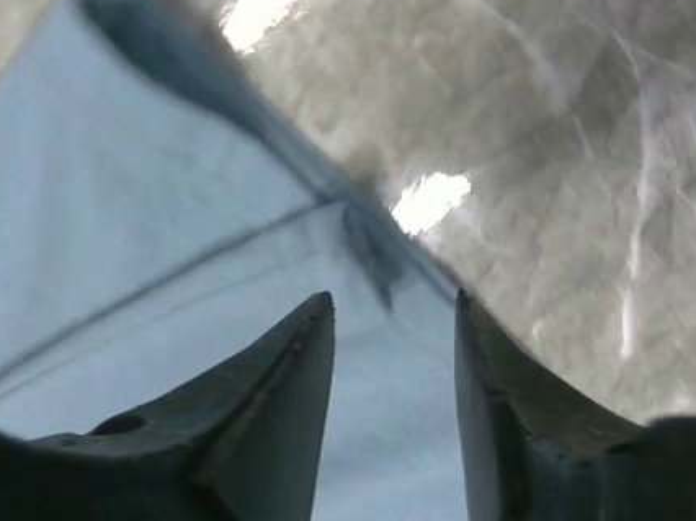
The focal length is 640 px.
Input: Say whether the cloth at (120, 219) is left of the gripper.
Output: yep
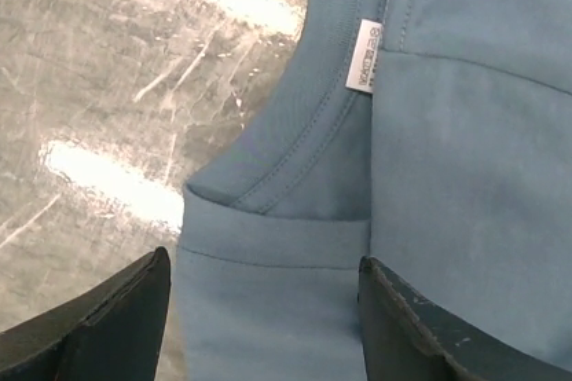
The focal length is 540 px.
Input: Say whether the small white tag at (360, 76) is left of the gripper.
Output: nope
